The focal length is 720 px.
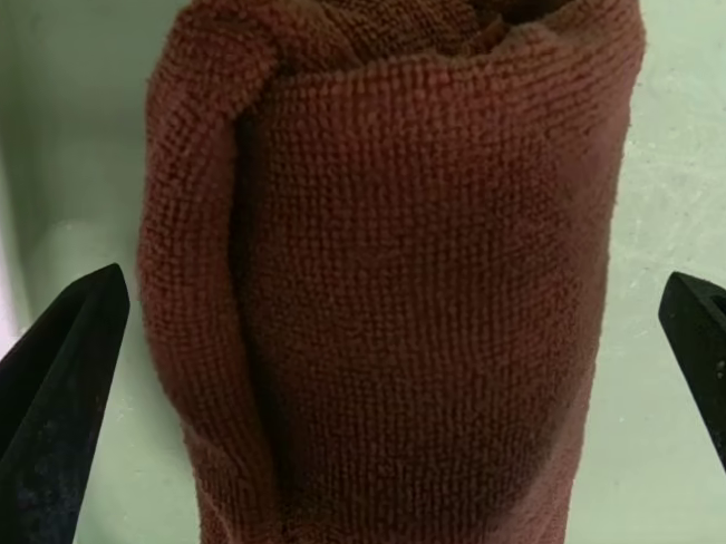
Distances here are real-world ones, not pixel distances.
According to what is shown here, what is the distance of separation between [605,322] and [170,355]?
0.346ft

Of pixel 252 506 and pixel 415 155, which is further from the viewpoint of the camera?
pixel 252 506

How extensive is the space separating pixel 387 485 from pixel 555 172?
48mm

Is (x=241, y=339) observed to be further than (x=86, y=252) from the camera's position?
No

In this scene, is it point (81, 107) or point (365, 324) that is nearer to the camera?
point (365, 324)

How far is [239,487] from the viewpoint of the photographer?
0.102m

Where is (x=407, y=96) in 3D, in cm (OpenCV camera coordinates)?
(0.5, -1.8, 7.8)

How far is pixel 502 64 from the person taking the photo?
0.078 meters

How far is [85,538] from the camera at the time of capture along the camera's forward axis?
0.561 feet

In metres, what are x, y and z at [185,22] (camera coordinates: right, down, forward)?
(-0.019, -0.027, 0.079)

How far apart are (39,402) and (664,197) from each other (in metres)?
0.124

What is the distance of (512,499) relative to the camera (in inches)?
4.21

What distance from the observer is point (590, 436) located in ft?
0.582

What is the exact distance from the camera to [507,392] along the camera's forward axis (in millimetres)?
97

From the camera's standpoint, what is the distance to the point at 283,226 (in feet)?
0.282

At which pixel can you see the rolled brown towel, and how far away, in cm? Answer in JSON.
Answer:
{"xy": [394, 332], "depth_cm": 9.1}

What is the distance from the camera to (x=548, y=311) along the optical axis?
0.094 m

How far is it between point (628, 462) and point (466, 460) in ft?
0.333
